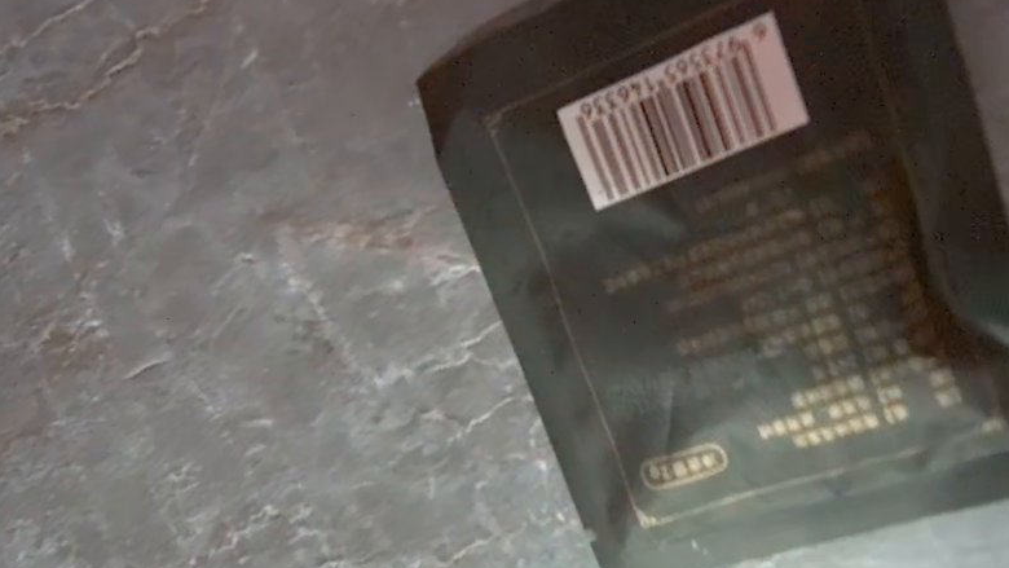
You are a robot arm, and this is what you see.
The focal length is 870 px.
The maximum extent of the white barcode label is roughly 1.4 in.
